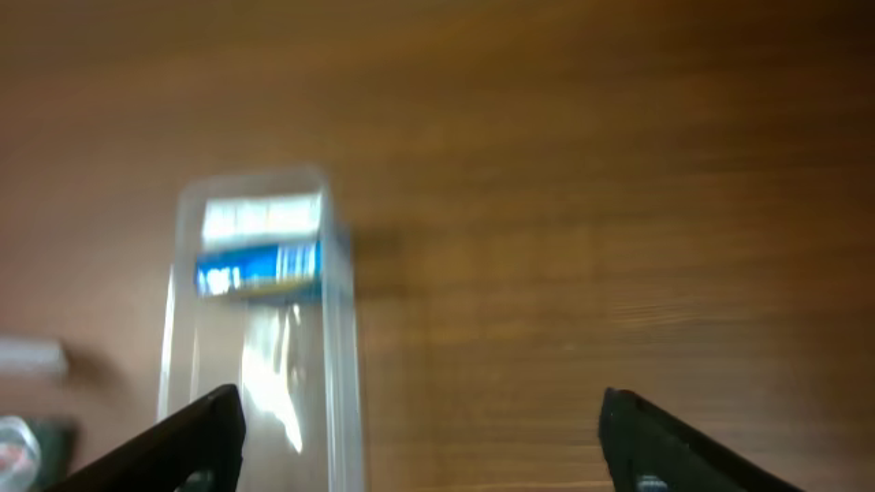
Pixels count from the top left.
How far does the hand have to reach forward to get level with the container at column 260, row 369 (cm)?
The fingertips would draw even with the container at column 260, row 369 after a forward move of 26.5 cm.
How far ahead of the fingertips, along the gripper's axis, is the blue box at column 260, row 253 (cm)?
The forward offset of the blue box at column 260, row 253 from the gripper's fingertips along the tool axis is 26.5 cm.
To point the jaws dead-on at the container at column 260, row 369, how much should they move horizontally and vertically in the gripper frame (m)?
The sideways and vertical offset from the gripper's axis to the container at column 260, row 369 is 0.169 m left and 0.216 m down.
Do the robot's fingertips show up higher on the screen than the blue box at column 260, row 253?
No.
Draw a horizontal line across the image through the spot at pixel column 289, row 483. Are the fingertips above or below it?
The fingertips appear above the spot at pixel column 289, row 483 in the image.
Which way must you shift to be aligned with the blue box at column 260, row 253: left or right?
With respect to the fingers, the blue box at column 260, row 253 is located on the left.
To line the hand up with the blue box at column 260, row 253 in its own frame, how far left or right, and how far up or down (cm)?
To line the gripper up with the blue box at column 260, row 253 in its own frame, it should move 14.9 cm left and 9.2 cm down.
